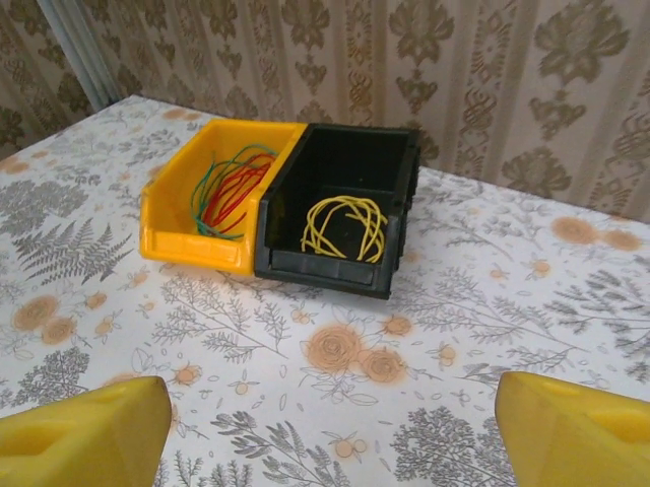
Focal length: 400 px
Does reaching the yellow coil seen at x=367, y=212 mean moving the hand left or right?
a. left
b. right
b
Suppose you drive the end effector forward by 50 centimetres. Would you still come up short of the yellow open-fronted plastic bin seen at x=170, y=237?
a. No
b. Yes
a
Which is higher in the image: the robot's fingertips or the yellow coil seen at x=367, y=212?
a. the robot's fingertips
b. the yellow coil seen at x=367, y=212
b
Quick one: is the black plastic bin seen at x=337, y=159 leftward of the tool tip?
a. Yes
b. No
b
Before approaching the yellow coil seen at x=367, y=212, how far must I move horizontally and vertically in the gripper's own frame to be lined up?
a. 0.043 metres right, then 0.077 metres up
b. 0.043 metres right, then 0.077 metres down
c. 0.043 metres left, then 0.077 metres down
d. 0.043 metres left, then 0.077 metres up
b
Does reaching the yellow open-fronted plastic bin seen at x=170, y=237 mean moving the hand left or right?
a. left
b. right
a
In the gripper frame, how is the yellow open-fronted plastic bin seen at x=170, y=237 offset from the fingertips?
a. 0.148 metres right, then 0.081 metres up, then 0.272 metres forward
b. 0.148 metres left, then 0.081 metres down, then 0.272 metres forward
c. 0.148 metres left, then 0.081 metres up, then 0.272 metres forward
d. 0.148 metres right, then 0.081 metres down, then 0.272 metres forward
b
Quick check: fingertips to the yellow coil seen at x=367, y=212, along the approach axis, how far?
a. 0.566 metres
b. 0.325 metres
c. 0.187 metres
b
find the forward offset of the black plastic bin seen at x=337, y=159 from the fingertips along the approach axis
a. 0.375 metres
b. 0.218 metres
a
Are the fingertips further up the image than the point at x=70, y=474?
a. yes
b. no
a
